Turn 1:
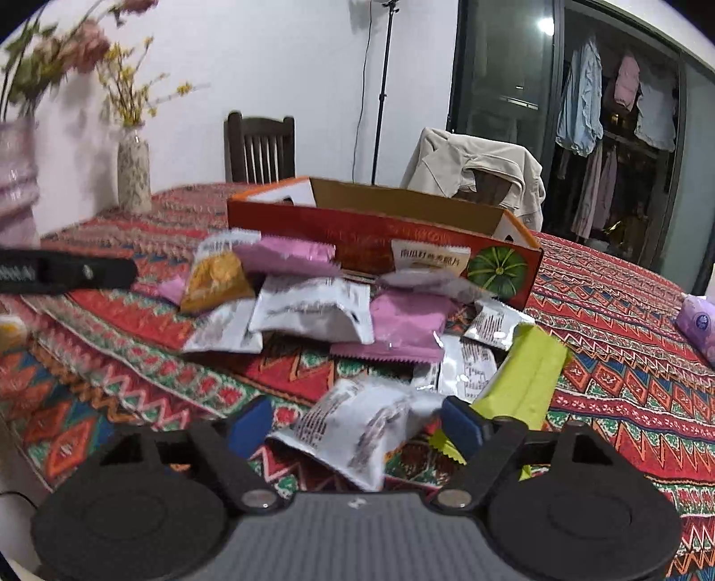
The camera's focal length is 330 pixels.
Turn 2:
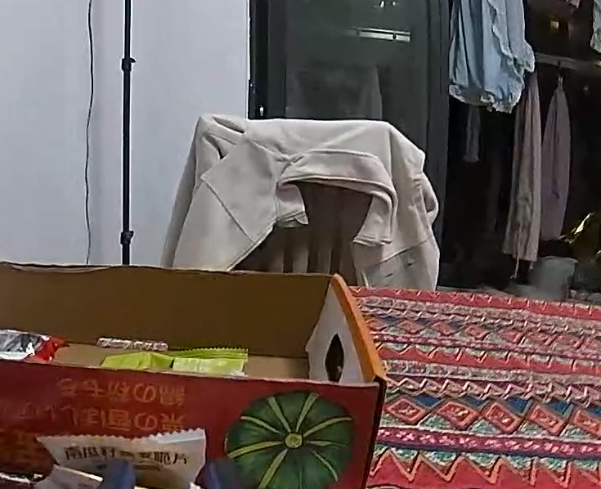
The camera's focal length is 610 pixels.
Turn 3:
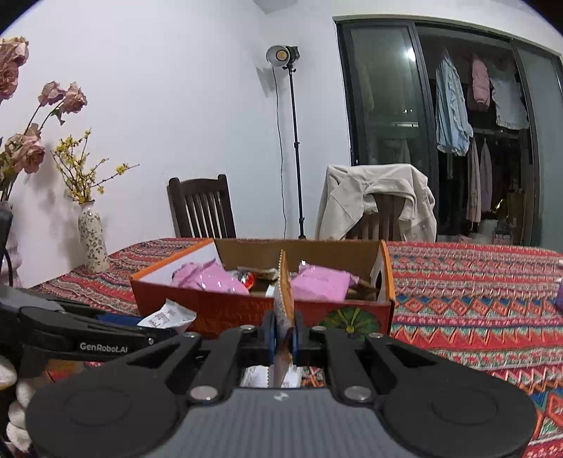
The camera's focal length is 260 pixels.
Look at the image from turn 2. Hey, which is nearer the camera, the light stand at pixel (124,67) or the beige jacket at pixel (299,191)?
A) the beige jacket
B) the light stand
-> A
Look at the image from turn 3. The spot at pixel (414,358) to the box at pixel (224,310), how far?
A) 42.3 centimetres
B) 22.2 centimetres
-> B
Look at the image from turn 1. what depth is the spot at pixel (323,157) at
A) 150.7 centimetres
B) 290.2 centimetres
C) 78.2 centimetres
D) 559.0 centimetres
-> A
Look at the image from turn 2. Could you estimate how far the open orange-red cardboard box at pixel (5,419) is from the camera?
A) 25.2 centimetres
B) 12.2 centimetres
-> A
